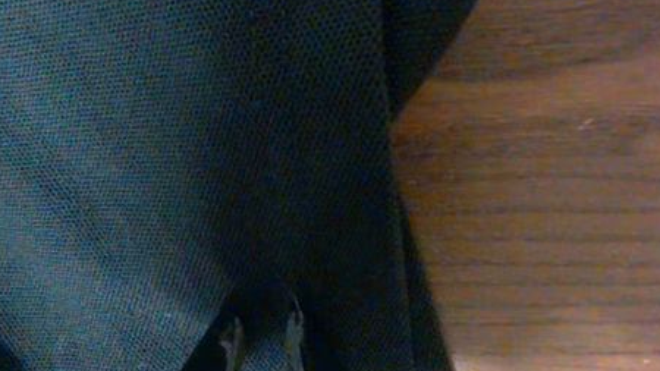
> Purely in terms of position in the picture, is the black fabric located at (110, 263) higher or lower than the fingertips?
higher
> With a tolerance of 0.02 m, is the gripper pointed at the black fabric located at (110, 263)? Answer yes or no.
no
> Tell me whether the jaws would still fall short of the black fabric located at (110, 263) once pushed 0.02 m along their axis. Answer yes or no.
no
